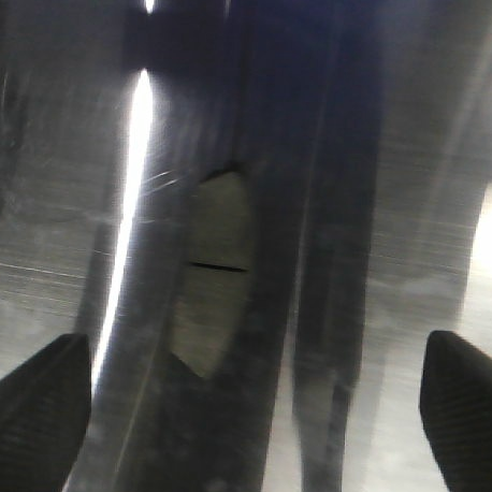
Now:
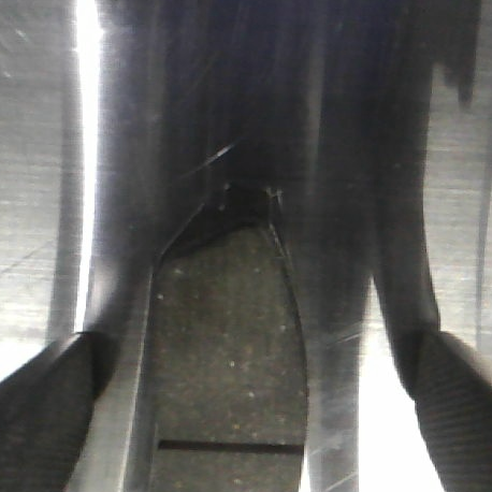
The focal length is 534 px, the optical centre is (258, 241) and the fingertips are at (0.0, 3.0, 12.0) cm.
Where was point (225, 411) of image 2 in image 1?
[217, 250]
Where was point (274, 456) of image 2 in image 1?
[236, 273]
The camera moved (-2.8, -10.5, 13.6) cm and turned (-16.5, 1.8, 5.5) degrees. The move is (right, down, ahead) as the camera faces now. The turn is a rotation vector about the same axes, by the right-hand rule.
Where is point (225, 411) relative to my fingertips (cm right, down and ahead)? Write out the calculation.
In image 1: (217, 250)
Lens distortion: small
Corrected for the turn = (217, 250) rotated by (16.5, -1.8, -5.5) degrees = (192, 98)
Shift in y = 98 - 411 = -313 px
Pixels from centre = 98 - 241 = -143 px
Depth = (focal length * move down - pixels from centre * move ahead) / shift = (534 * (-10.5) - (-143) * 13.6) / (-313) = (-5607 - (-1944.8)) / (-313) = -3662.2 / (-313) = 11.7 cm
Right of the camera = (x - centre x) * depth / focal length = (225 - 258) * 11.7 / 534 = -0.7 cm
Down from the camera = (y - centre y) * depth / focal length = (411 - 241) * 11.7 / 534 = 3.7 cm
From the fingertips = (right, down, depth) - fingertips = (-0.7, 3.7, 11.7) - (0.0, 3.0, 12.0) = (-0.7, 0.7, -0.3) cm
Between the fingers? yes
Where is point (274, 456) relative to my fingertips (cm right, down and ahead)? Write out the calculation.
In image 1: (236, 273)
Lens distortion: small
Corrected for the turn = (236, 273) rotated by (16.5, -1.8, -5.5) degrees = (214, 120)
Shift in y = 120 - 456 = -336 px
Pixels from centre = 120 - 241 = -121 px
Depth = (focal length * move down - pixels from centre * move ahead) / shift = (534 * (-10.5) - (-121) * 13.6) / (-336) = (-5607 - (-1645.6)) / (-336) = -3961.4 / (-336) = 11.8 cm
Right of the camera = (x - centre x) * depth / focal length = (274 - 258) * 11.8 / 534 = 0.4 cm
Down from the camera = (y - centre y) * depth / focal length = (456 - 241) * 11.8 / 534 = 4.8 cm
From the fingertips = (right, down, depth) - fingertips = (0.4, 4.8, 11.8) - (0.0, 3.0, 12.0) = (0.4, 1.8, -0.2) cm
Between the fingers? maybe
